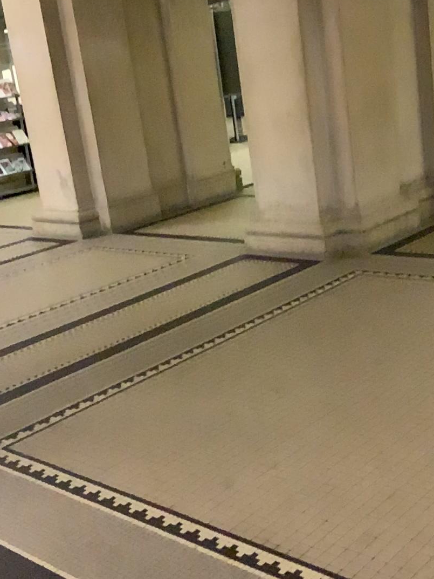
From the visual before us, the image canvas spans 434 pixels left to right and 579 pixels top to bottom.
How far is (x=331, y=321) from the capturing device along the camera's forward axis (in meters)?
4.33

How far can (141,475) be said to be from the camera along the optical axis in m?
3.05

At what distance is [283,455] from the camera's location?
120 inches

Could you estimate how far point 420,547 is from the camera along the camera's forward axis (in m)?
2.38

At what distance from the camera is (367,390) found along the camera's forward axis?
3.47 meters

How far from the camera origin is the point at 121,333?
4.58 metres

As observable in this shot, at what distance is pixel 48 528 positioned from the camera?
2.76 m

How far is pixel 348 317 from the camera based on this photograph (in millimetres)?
4349

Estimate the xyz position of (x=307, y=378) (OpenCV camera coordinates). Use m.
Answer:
(0.39, 0.38, 3.68)

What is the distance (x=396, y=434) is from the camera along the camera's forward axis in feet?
10.0
